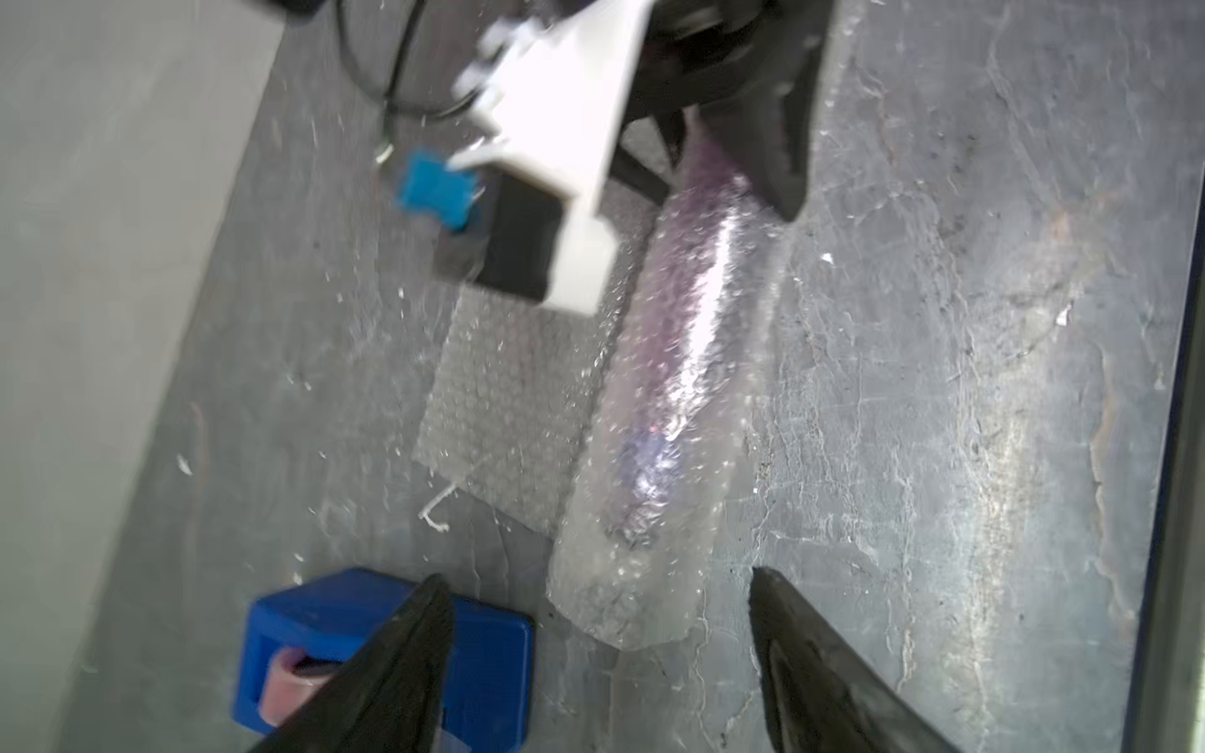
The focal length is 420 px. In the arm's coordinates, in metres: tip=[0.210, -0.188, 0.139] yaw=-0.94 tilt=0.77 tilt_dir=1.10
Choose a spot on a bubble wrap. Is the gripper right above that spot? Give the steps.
Bubble wrap: at (663, 445)
Going straight down, the gripper lands at: (698, 523)
Offset right in the picture ≈ -0.005 m
Offset up in the picture ≈ 0.034 m
Picture right, in the arm's axes = (cos(yaw), sin(yaw)) = (cos(-0.94), sin(-0.94)) = (0.590, -0.808)
Picture up, in the arm's axes = (-sin(yaw), cos(yaw)) = (0.808, 0.590)
Move = offset right × picture right + offset up × picture up = -0.005 × (0.590, -0.808) + 0.034 × (0.808, 0.590) = (0.025, 0.024) m
Goal = tip + move = (0.210, -0.188) + (0.025, 0.024) = (0.235, -0.164) m
Distance to move = √(0.025² + 0.024²) = 0.035 m
Lined up (within 0.02 m)? 0.035 ≥ 0.02, so no
